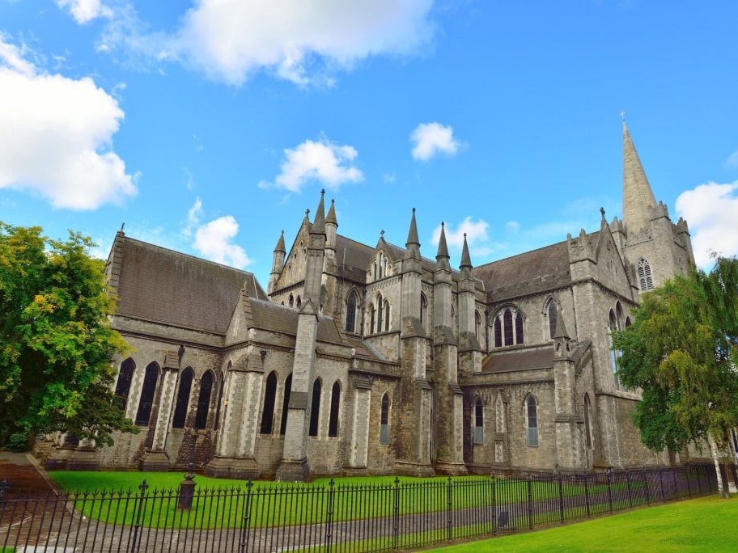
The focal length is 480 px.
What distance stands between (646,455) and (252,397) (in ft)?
84.6

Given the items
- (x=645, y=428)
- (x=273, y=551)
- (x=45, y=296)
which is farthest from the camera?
(x=645, y=428)

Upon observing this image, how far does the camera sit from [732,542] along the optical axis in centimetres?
983

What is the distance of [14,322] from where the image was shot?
15.7 metres

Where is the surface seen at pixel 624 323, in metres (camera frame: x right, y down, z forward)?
(18.87, 3.51, 34.65)

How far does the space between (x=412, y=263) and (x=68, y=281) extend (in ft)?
69.2

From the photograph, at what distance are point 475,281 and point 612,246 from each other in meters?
11.0

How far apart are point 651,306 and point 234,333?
72.0 ft

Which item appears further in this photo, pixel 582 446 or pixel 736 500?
pixel 582 446

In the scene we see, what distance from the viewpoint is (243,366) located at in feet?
80.2

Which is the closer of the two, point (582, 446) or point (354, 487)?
point (354, 487)

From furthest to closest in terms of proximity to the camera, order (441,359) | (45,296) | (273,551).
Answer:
1. (441,359)
2. (45,296)
3. (273,551)

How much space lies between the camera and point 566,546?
10324 millimetres

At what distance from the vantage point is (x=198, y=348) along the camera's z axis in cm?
2649

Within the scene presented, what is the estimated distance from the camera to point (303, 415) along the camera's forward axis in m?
23.9

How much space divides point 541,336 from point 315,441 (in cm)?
1829

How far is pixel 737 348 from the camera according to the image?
18.8 m

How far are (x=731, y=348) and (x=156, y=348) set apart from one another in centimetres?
2663

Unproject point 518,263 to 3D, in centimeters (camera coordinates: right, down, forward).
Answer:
(1305, -116, 4126)

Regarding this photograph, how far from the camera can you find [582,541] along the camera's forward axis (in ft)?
35.7

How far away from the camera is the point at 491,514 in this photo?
49.1ft

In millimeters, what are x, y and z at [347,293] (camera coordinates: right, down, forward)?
(-1575, 1300, 35544)

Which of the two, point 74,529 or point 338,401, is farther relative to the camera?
point 338,401
